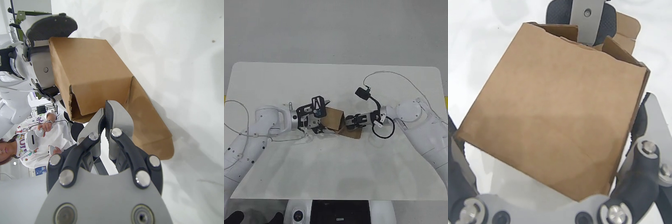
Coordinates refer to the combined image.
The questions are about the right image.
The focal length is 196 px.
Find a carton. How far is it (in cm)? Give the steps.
Position in the image: (557, 110)
Endpoints: (496, 66), (626, 138)
Apparent size = √((626 - 496)² + (138 - 66)²) = 149 px
Real size ≈ 8.0 cm
Distance from the camera = focal length × real size / apparent size = 196 × 8.0 / 149 = 10.5 cm
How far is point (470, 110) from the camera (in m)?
0.103
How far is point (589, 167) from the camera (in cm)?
8.9
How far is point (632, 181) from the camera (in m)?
0.070
